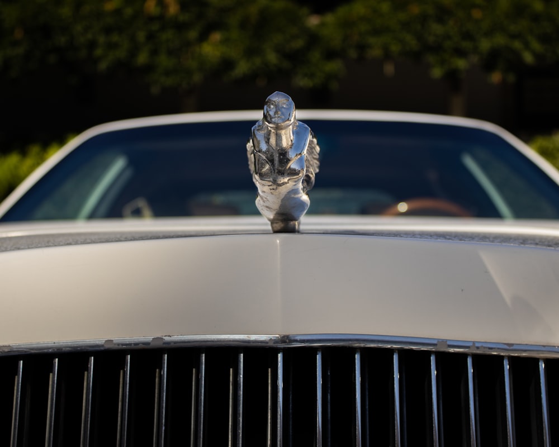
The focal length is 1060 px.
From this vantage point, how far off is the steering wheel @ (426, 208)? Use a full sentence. The range from the camera to the steering wheel @ (426, 208) is 152.3 in.
